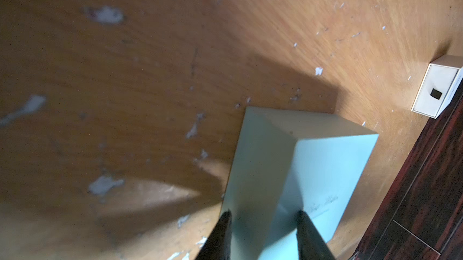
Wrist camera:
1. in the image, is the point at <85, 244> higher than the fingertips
No.
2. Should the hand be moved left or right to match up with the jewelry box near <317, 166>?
Right.
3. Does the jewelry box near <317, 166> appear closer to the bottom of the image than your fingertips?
No.
